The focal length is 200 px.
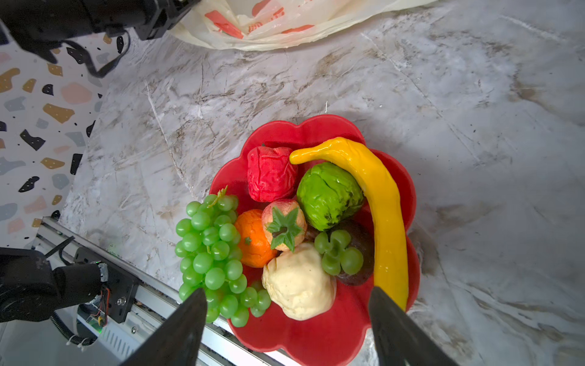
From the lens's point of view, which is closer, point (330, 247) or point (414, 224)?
point (330, 247)

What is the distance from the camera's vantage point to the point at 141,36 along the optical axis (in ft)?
0.913

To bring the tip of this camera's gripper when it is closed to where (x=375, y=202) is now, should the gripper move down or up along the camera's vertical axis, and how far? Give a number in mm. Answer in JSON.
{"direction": "up", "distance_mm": 33}

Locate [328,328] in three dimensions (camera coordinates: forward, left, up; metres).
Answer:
(0.211, -0.042, -0.140)

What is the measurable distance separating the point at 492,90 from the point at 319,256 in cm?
26.1

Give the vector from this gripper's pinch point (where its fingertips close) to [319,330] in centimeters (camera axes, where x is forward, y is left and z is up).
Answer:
(11.8, -3.2, -9.3)

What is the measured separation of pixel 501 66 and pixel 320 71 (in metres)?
0.216

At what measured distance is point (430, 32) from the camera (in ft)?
0.886

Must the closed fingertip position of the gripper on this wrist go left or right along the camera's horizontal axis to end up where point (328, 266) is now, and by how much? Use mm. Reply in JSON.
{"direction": "right", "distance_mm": 38}

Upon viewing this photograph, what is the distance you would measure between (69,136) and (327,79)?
0.692 meters

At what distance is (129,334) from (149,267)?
3.93 inches

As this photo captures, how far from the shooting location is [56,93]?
1.693ft

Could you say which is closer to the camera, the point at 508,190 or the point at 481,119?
the point at 508,190

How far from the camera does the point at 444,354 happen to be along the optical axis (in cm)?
6.0

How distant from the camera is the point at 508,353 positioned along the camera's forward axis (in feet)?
0.602

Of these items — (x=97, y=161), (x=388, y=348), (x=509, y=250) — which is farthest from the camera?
(x=97, y=161)

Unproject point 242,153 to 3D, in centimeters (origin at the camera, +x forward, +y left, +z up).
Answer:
(27.6, 6.2, 3.6)

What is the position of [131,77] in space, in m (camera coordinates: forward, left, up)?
(0.518, 0.397, 0.249)

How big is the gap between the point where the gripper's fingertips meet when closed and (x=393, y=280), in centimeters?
10.8

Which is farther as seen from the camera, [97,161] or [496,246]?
[97,161]

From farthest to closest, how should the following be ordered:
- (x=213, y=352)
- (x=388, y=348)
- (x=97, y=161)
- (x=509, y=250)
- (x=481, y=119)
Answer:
1. (x=97, y=161)
2. (x=213, y=352)
3. (x=481, y=119)
4. (x=509, y=250)
5. (x=388, y=348)

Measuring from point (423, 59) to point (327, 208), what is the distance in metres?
0.230

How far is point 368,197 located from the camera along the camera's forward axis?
7.64 inches

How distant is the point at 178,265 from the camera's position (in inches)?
13.31

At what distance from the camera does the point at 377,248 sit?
0.576 ft

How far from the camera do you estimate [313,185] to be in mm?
213

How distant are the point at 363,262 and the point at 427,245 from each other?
93 mm
